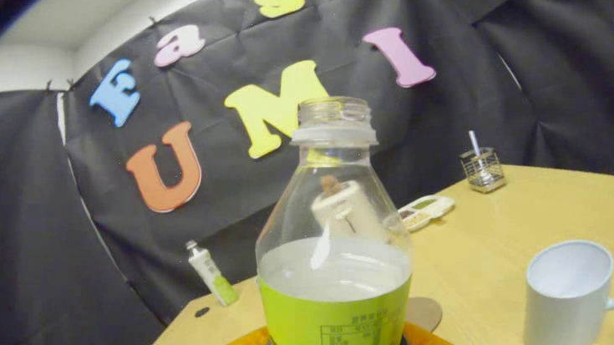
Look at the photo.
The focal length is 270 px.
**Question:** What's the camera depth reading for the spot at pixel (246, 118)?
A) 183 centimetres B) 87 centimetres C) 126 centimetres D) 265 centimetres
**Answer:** B)

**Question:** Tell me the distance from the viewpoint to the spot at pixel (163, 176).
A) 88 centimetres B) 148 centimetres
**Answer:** A)

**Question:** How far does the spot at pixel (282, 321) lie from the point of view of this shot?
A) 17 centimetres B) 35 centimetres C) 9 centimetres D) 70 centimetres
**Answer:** C)

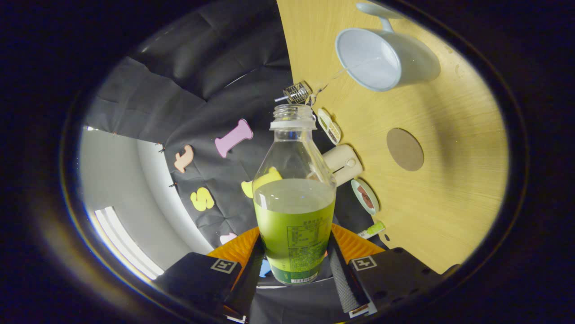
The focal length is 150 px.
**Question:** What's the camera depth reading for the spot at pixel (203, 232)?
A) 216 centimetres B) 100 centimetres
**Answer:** B)

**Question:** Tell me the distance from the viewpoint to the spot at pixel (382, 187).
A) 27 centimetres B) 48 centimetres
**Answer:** B)

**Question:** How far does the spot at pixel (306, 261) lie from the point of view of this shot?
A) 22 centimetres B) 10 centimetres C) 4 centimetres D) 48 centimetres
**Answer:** B)

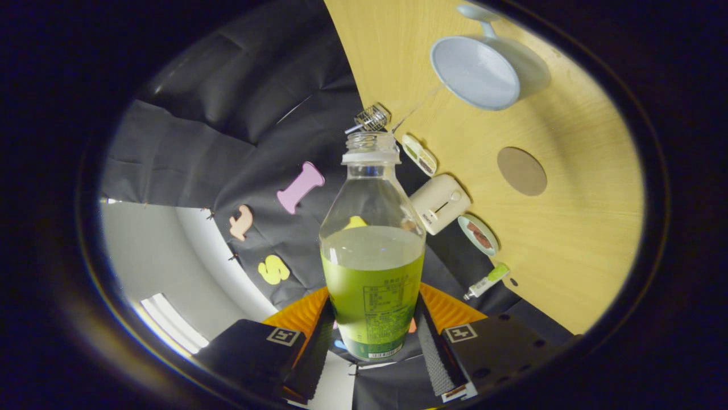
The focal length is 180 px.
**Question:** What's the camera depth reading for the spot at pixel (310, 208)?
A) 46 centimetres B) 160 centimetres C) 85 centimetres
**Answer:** C)

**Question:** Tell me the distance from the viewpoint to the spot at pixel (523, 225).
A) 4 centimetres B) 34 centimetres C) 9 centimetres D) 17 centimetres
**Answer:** B)

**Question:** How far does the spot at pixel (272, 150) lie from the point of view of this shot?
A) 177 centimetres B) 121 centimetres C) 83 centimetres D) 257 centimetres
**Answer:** C)

